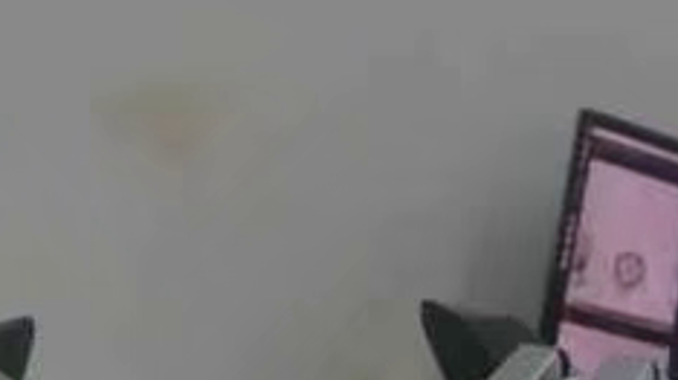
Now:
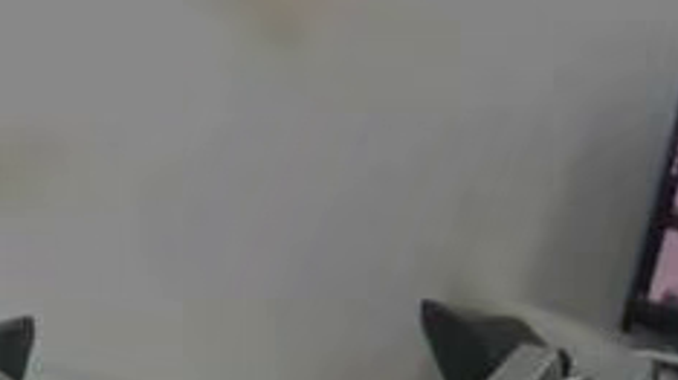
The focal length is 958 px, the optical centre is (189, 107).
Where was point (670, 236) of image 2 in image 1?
[565, 328]
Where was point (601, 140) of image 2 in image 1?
[497, 234]
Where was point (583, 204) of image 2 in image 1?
[485, 297]
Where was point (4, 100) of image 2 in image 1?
out of view
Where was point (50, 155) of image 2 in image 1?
out of view
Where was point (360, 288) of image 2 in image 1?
out of view
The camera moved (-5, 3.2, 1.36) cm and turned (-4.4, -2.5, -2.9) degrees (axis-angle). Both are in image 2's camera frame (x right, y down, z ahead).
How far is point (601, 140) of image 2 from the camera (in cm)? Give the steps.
Same point in image 1: (497, 234)
Lens distortion: small
With the camera's turn undone = (497, 234) rotated by (4.4, 2.5, 2.9) degrees = (536, 178)
Disparity in x = 536 - 601 = -65 px
Pixels from centre = 536 - 189 = 347 px
Depth = (focal length * move right - pixels from centre * move ahead) / disparity = (958 * (-5) - 347 * 1.36) / (-65) = (-4790 - 471.92) / (-65) = -5261.92 / (-65) = 81.0 cm
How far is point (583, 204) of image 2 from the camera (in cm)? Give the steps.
Same point in image 1: (485, 297)
Lens distortion: small
With the camera's turn undone = (485, 297) rotated by (4.4, 2.5, 2.9) degrees = (519, 239)
Disparity in x = 519 - 583 = -64 px
Pixels from centre = 519 - 189 = 330 px
Depth = (focal length * move right - pixels from centre * move ahead) / disparity = (958 * (-5) - 330 * 1.36) / (-64) = (-4790 - 448.8) / (-64) = -5238.8 / (-64) = 81.9 cm
